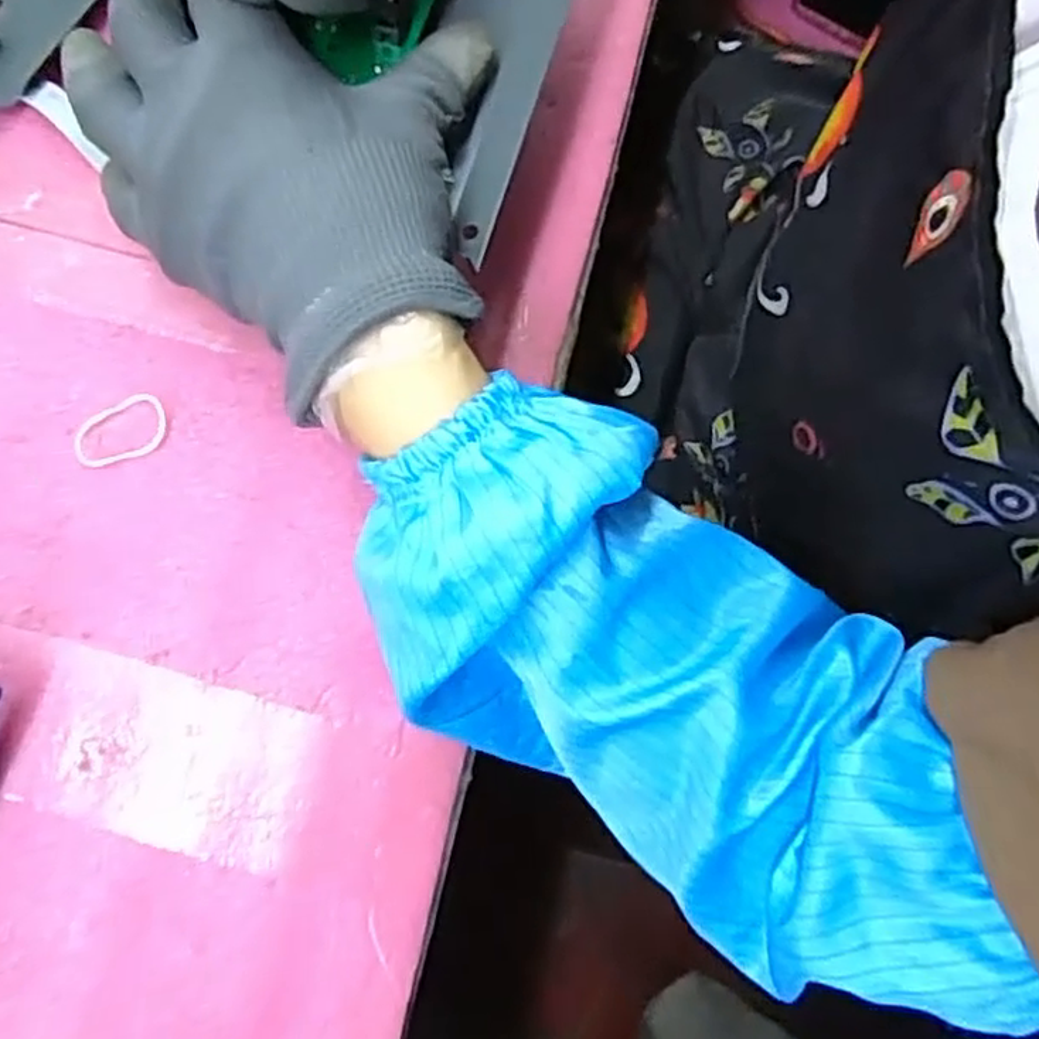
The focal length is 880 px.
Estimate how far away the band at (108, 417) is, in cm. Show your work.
Opposite edges: (74, 457), (167, 411)
Real size ≈ 3.9 cm
Size in the image = √((167 − 74)² + (457 − 411)²) = 104 px
Distance = focal length × real size / size in the image = 880 × 3.9 / 104 = 33.0 cm
